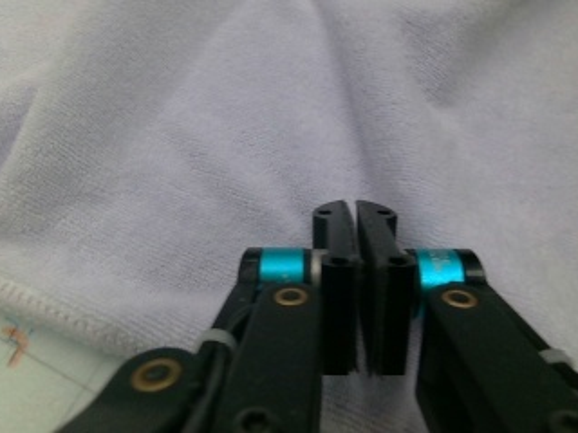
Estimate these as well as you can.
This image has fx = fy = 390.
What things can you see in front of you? I can see a cloth, my gripper, and part of a light surface with faint lines and an orange mark.
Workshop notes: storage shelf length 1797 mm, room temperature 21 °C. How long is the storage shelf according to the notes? The storage shelf is 1797 mm long.
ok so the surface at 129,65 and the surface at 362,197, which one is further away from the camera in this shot surface at 129,65
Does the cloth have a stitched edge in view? Yes, a stitched edge of the cloth is visible at the lower left.
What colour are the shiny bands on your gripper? The shiny bands on my gripper are bright turquoise blue.
